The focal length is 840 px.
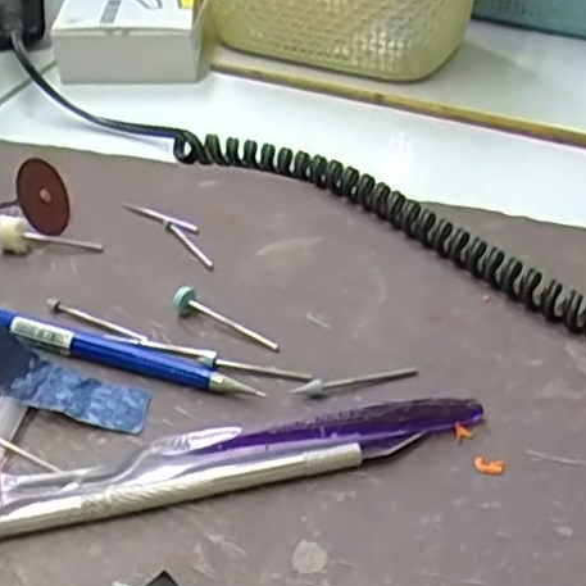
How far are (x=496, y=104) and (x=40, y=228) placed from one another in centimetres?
28.3

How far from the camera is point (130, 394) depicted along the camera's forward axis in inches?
11.59

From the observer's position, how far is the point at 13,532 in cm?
24.6

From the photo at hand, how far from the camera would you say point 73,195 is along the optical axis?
402 mm

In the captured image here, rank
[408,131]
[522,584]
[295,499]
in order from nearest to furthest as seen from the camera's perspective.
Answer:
[522,584]
[295,499]
[408,131]

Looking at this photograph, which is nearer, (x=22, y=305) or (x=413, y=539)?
(x=413, y=539)

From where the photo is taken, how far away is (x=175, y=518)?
9.91 inches

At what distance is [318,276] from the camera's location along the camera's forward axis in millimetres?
355

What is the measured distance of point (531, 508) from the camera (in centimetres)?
25.2

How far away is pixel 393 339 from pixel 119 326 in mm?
104

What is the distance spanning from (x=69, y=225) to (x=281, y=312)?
0.113 metres

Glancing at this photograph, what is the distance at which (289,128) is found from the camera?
20.67 inches

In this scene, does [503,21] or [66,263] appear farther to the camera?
[503,21]

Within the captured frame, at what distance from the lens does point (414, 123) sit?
490 mm

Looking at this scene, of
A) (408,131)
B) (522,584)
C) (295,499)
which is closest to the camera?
(522,584)

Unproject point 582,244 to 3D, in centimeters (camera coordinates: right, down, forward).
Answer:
(13.1, -2.2, 37.4)

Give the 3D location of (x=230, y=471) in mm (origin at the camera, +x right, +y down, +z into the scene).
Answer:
(-19, 56, 257)

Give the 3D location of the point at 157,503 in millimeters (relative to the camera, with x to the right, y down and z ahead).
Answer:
(-41, 64, 252)

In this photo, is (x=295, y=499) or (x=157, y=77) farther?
(x=157, y=77)

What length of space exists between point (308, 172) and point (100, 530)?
218 millimetres

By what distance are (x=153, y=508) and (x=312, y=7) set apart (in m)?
0.341

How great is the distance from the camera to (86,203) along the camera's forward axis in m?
0.399

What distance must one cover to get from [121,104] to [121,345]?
0.793 feet
